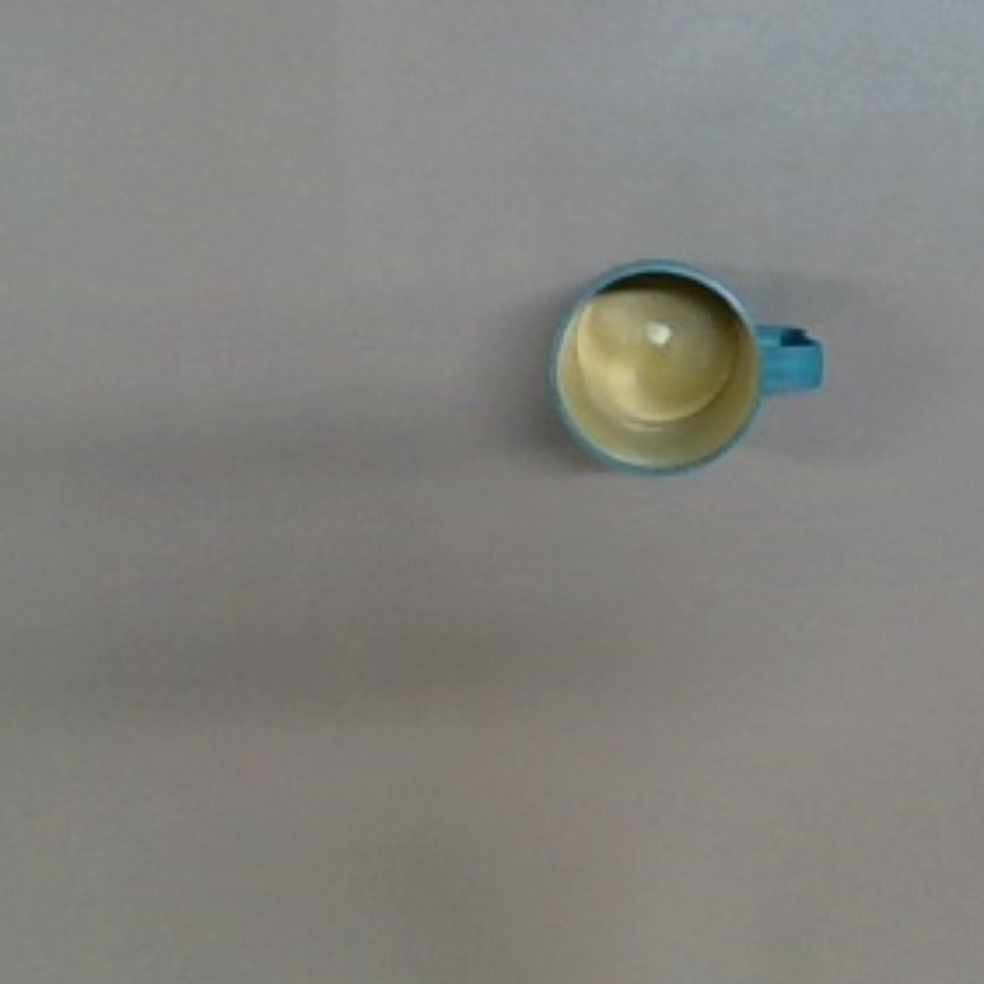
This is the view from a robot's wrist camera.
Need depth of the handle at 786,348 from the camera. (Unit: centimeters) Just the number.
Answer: 58
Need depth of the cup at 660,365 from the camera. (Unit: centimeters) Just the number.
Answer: 61
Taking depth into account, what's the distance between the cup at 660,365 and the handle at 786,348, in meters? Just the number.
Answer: 0.06
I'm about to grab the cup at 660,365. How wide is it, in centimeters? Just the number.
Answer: 9
